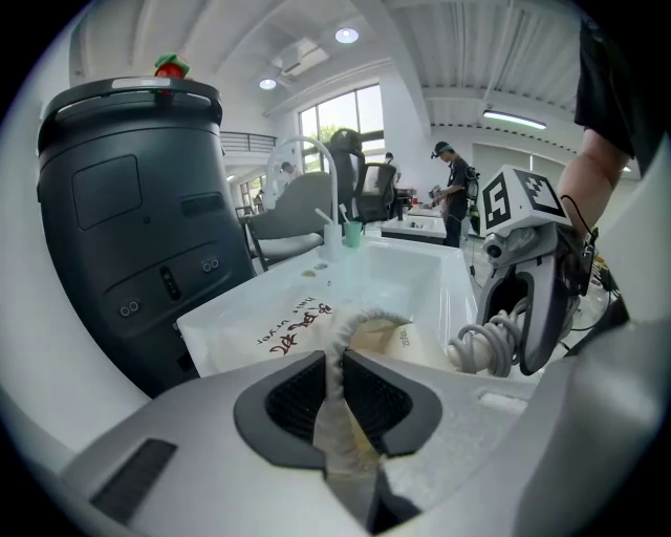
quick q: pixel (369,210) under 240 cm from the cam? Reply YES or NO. YES
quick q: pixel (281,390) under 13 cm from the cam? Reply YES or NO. YES
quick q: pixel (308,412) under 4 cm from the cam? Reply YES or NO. NO
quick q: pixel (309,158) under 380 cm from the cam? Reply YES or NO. NO
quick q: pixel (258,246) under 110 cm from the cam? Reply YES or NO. YES
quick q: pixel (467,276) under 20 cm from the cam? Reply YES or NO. NO
